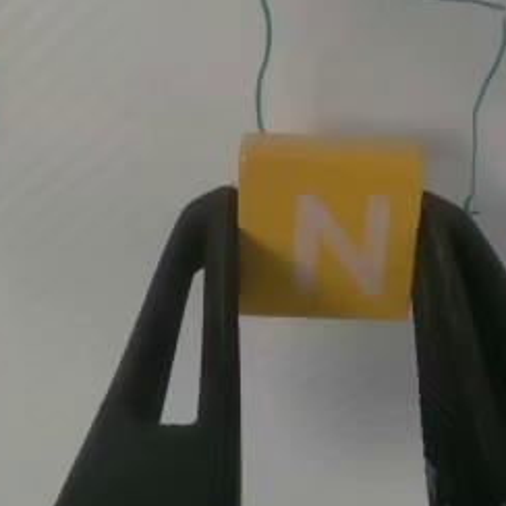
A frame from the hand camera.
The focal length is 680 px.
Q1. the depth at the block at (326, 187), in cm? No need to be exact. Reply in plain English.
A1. The distance between the lens and the block at (326, 187) is 12 centimetres.

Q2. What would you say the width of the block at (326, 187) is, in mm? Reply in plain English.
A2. Edge to edge, the block at (326, 187) spans 31 millimetres.

